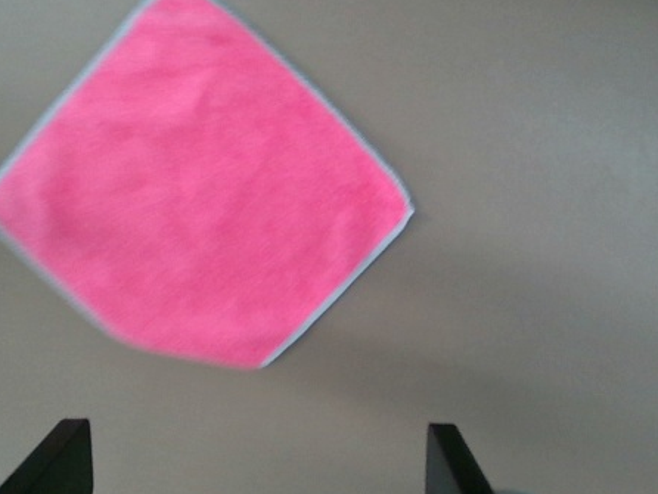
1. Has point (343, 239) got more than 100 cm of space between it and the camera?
No.
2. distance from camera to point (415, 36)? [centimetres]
39.3 cm.
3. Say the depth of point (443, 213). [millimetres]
423 mm.
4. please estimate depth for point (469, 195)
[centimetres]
42.1 cm.
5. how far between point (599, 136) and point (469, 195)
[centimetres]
10.1 cm.
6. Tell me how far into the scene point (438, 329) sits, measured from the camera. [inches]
17.5 in.
